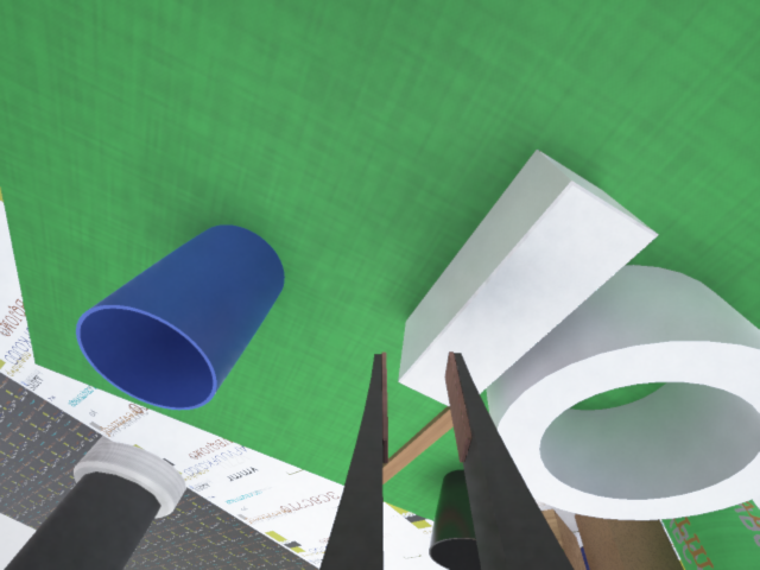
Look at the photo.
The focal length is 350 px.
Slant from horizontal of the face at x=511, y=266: 1 deg
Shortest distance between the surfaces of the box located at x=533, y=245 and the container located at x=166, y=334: 6.5 centimeters
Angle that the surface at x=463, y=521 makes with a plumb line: 10 deg
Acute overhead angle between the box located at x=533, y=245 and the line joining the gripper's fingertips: 62 deg
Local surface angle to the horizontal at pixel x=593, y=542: 90 deg
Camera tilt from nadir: 34 deg
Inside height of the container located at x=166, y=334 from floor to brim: 6.1 centimeters
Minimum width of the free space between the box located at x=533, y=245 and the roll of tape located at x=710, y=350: 0.7 centimeters
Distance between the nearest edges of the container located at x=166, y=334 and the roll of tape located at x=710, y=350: 10.7 centimeters
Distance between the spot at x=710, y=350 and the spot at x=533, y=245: 6.6 centimeters
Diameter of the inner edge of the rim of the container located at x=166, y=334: 4.8 centimeters
